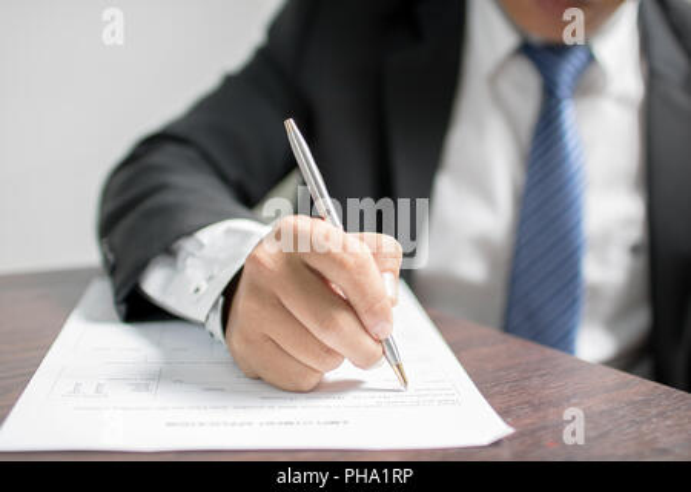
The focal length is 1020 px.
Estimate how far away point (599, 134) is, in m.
0.824
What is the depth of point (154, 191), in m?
0.695
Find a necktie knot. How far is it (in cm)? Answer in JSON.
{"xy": [559, 66], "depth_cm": 79.3}
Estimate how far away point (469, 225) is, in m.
0.814
